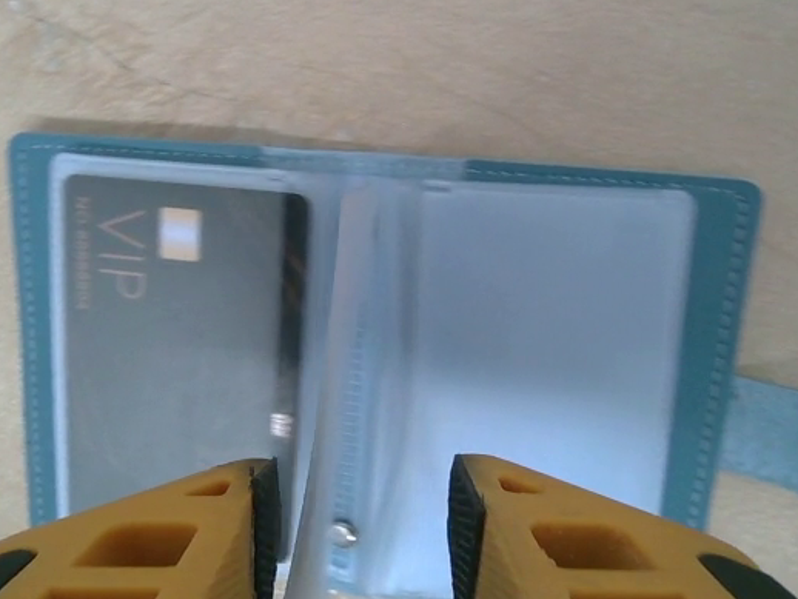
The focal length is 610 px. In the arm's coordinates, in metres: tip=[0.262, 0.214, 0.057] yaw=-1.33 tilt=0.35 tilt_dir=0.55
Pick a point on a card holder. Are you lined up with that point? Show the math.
Card holder: pixel (547, 314)
Spot straight below the gripper: (386, 395)
Offset right in the image ≈ 0.033 m
Offset up in the image ≈ 0.019 m
Image right, in the arm's axes = (cos(yaw), sin(yaw)) = (cos(-1.33), sin(-1.33)) = (0.238, -0.971)
Image up, in the arm's axes = (-sin(yaw), cos(yaw)) = (0.971, 0.238)
Move = offset right · image right + offset up · image up = 0.033 · (0.238, -0.971) + 0.019 · (0.971, 0.238) = (0.026, -0.028) m
Target = tip + move = (0.262, 0.214) + (0.026, -0.028) = (0.288, 0.186) m
Distance to move = √(0.026² + (-0.028)²) = 0.038 m
Lined up (within 0.02 m)? 0.038 ≥ 0.02, so no
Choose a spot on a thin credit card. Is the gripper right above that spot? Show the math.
Thin credit card: pixel (182, 285)
Spot straight below the gripper: (386, 395)
Offset right in the image ≈ -0.044 m
Offset up in the image ≈ 0.024 m
Image right, in the arm's axes = (cos(yaw), sin(yaw)) = (cos(-1.33), sin(-1.33)) = (0.238, -0.971)
Image up, in the arm's axes = (-sin(yaw), cos(yaw)) = (0.971, 0.238)
Move = offset right · image right + offset up · image up = -0.044 · (0.238, -0.971) + 0.024 · (0.971, 0.238) = (0.013, 0.048) m
Target = tip + move = (0.262, 0.214) + (0.013, 0.048) = (0.275, 0.262) m
Distance to move = √(0.013² + 0.048²) = 0.050 m
Lined up (within 0.02 m)? 0.050 ≥ 0.02, so no
